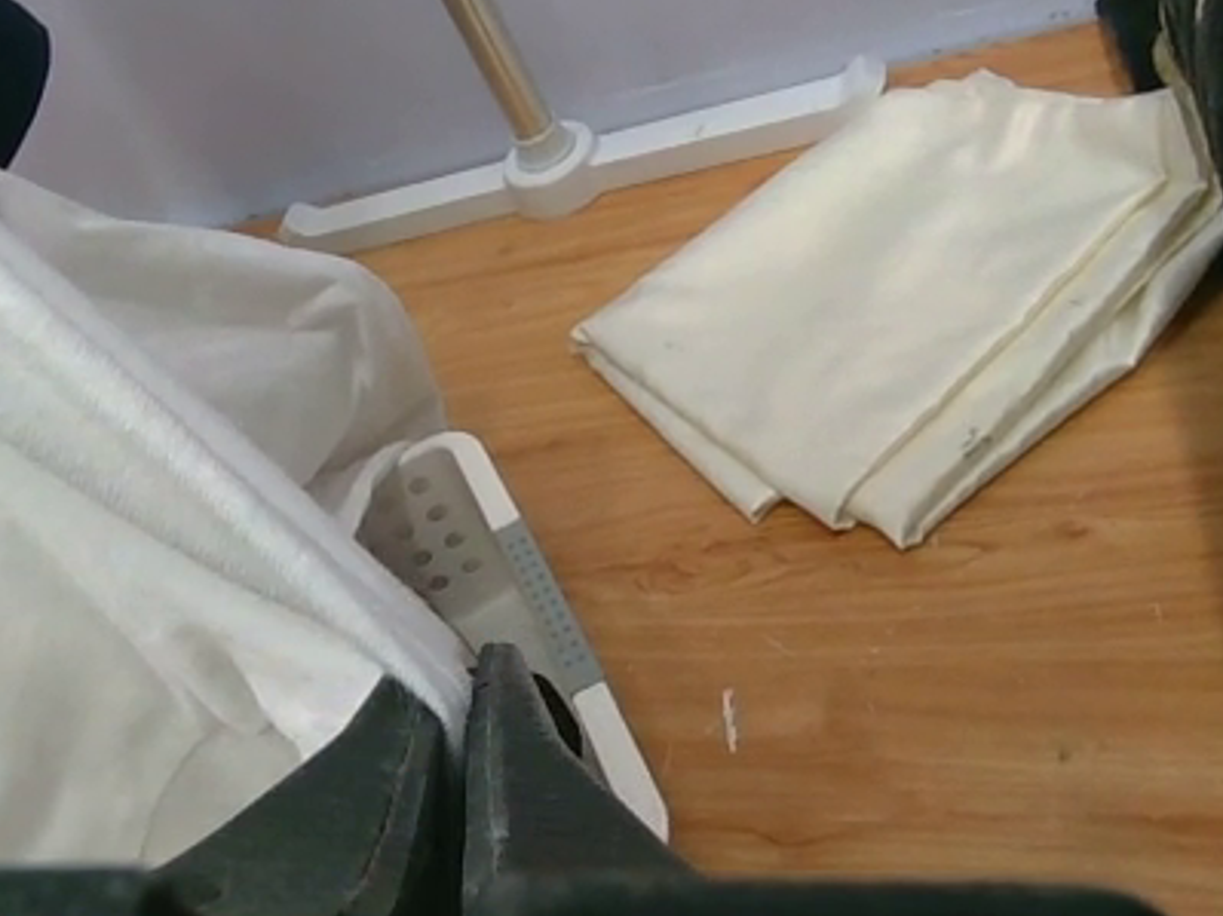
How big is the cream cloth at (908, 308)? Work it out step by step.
True span ≈ 23.3 cm
Endpoints: (699, 471), (1172, 105)
Span in pixels = sqrt((1172 - 699)^2 + (471 - 105)^2) = 598 px
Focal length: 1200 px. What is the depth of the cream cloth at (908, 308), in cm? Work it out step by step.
Distance from the camera = focal length * true span / span in pixels = 1200 * 23.3 / 598 = 46.8 cm
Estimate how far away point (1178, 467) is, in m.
0.41
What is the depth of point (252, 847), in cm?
8.4
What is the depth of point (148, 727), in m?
0.19
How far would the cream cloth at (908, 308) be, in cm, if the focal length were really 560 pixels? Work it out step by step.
Distance from the camera = focal length * true span / span in pixels = 560 * 23.3 / 598 = 21.8 cm
